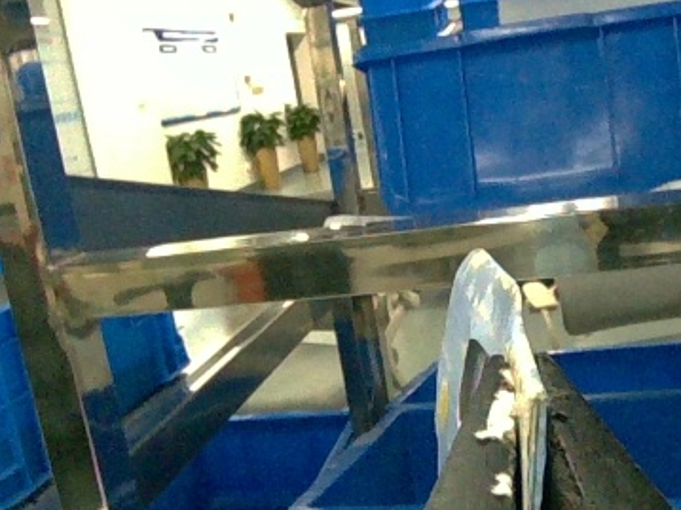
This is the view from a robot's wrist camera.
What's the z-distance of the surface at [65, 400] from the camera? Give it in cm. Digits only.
57.3

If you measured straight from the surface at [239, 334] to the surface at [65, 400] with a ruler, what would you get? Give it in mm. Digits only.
458

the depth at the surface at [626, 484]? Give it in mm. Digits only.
73

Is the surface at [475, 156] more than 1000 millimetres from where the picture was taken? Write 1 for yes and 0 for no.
0

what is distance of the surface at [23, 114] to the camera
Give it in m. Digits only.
0.533

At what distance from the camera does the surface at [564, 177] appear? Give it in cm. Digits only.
71.4

